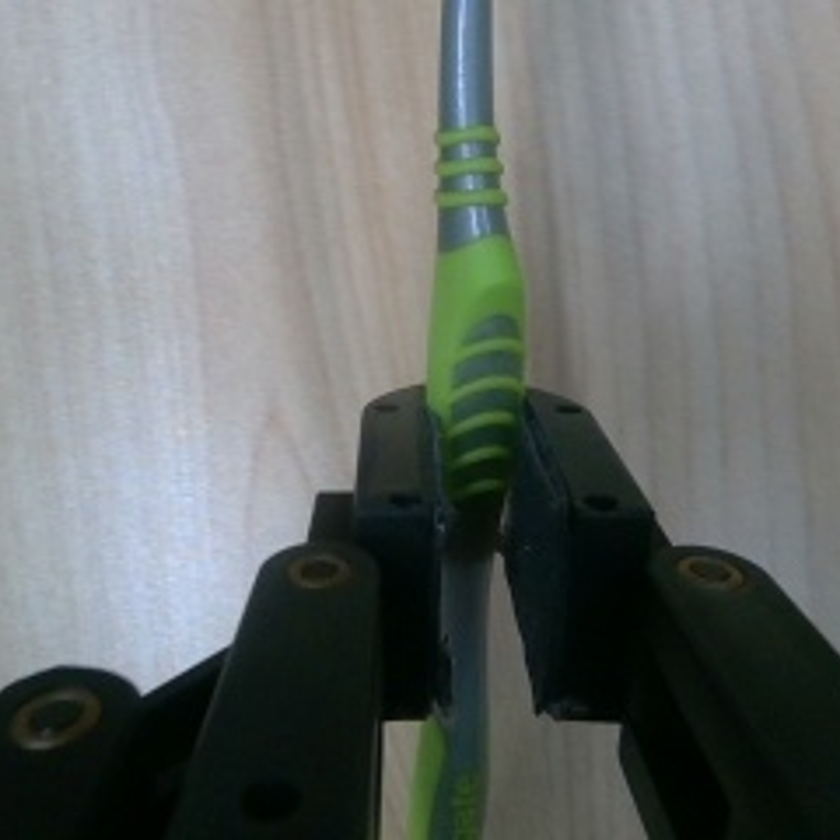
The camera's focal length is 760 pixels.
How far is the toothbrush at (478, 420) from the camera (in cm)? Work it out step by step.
Real size ≈ 1.0 cm
Endpoints: (436, 418), (520, 422)
Size in the image = √((520 - 436)² + (422 - 418)²) = 84 px
Depth = focal length × real size / size in the image = 760 × 1.0 / 84 = 9.0 cm
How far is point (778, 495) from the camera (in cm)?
14.7
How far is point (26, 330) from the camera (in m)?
0.15
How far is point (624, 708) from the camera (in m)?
0.08
